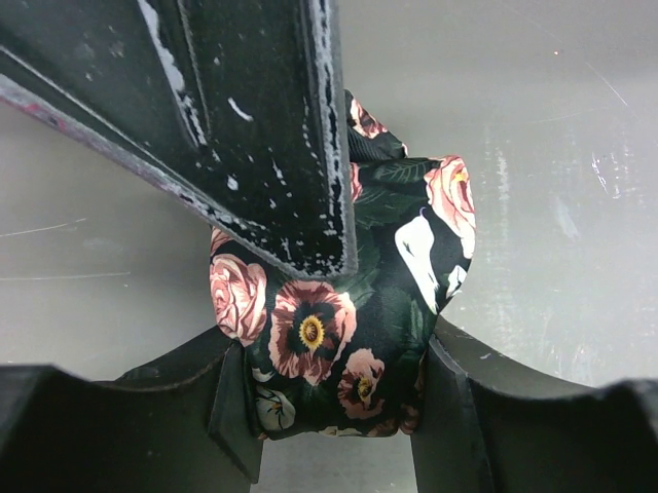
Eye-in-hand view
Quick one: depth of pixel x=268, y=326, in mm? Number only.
88
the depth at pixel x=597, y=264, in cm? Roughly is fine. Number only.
15
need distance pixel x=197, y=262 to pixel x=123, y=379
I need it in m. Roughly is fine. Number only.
0.08
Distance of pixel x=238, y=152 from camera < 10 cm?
Yep
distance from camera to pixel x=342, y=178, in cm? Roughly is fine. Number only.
7
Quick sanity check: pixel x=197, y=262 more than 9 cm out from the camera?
Yep
